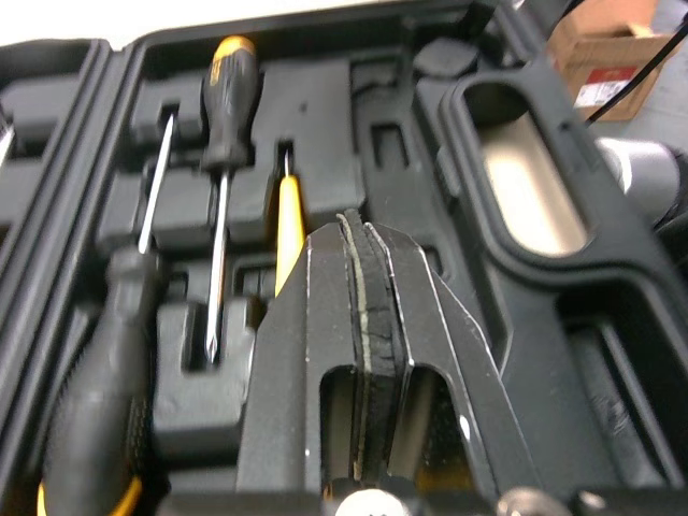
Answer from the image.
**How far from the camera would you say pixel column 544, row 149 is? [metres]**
0.157 metres.

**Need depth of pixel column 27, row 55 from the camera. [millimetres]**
213 millimetres.

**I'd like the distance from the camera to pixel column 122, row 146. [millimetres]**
169 millimetres.

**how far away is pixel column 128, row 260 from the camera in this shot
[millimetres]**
135 millimetres.

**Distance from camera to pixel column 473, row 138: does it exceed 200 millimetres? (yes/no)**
No.

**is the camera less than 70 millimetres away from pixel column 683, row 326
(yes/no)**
No.

